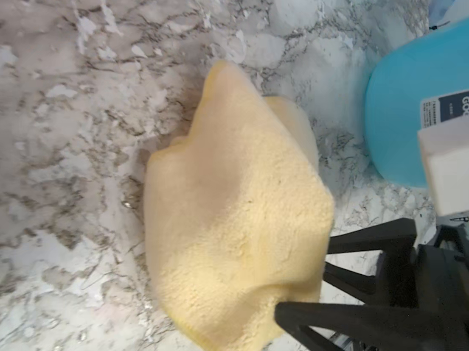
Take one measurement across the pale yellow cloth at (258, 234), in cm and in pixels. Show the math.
Actual size: about 11.8 cm
Opposite edges: (150, 160), (321, 277)
Apparent size = sqrt((321 - 150)^2 + (277 - 160)^2) = 207 px
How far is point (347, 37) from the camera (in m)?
0.330
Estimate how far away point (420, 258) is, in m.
0.166
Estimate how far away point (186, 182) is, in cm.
15.8
